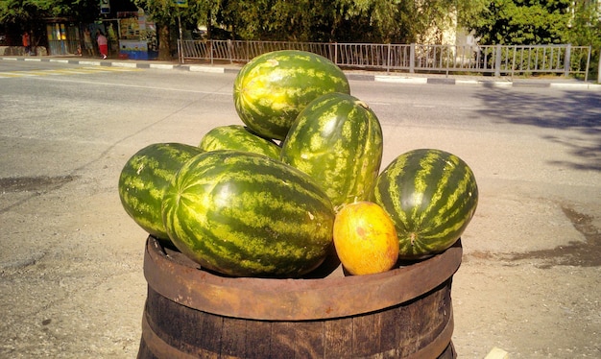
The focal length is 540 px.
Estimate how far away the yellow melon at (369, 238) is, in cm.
194.7
